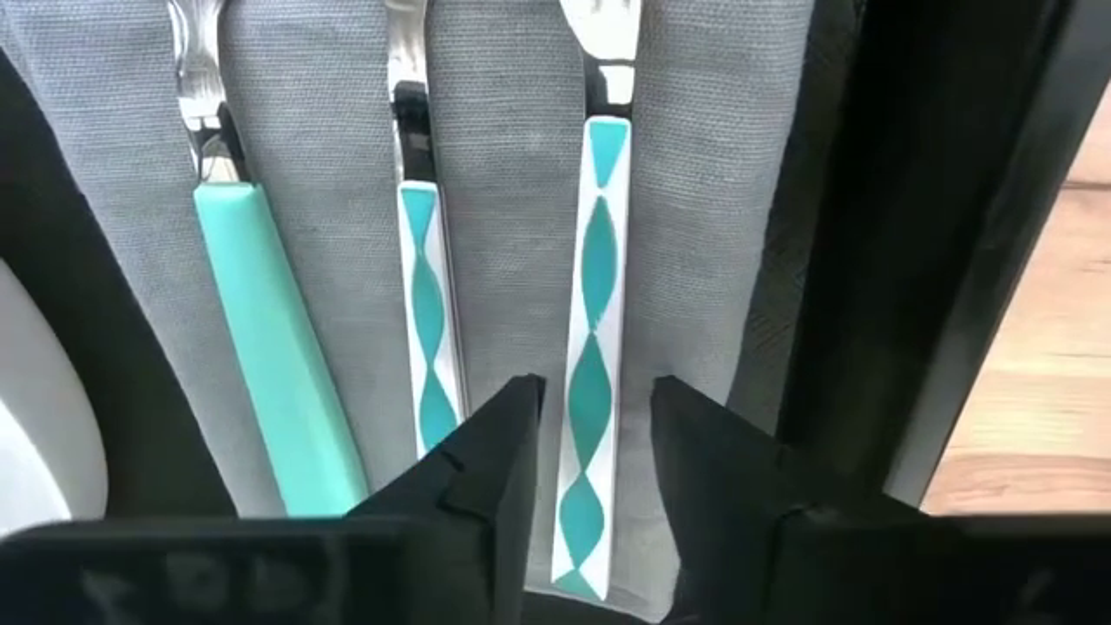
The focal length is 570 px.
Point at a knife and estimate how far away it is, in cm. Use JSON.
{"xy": [295, 400], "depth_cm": 11.8}
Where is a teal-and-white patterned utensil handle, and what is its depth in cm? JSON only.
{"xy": [426, 261], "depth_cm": 10.1}
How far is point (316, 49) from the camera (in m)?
0.087
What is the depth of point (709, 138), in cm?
8.7
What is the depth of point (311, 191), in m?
0.100
